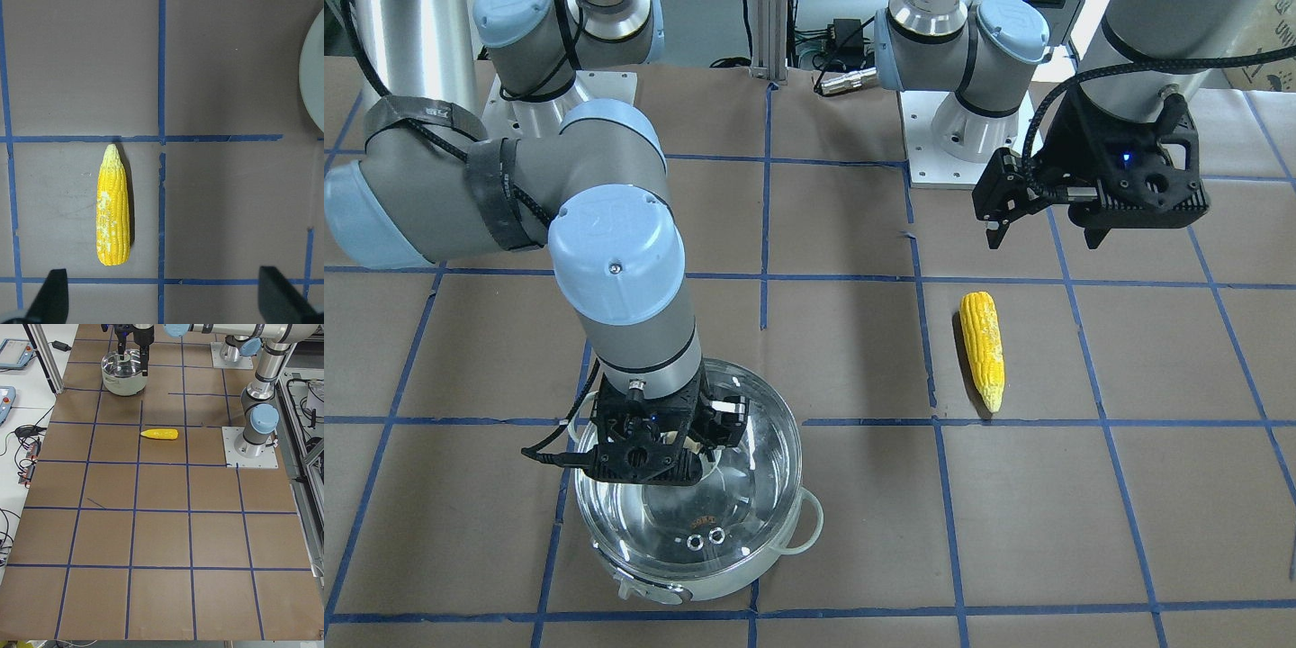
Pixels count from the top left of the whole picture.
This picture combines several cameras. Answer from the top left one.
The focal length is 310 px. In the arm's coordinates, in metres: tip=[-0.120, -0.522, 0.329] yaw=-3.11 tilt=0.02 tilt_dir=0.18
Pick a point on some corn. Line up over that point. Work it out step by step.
Corn: at (113, 210)
Going straight down, the gripper lands at: (149, 175)
Error right in the image ≈ -0.054 m
Error up in the image ≈ -0.044 m
Image right, in the arm's axes = (cos(yaw), sin(yaw)) = (cos(-3.11), sin(-3.11)) = (-1.000, -0.032)
Image up, in the arm's axes = (-sin(yaw), cos(yaw)) = (0.032, -1.000)
Move = error right × image right + error up × image up = -0.054 × (-1.000, -0.032) + (-0.044) × (0.032, -1.000) = (0.053, 0.046) m
New position = tip + move = (-0.120, -0.522) + (0.053, 0.046) = (-0.067, -0.476) m
Length of the move = √(0.053² + 0.046²) = 0.070 m
Lined up to begin with (within 0.02 m)? 0.070 ≥ 0.02, so no
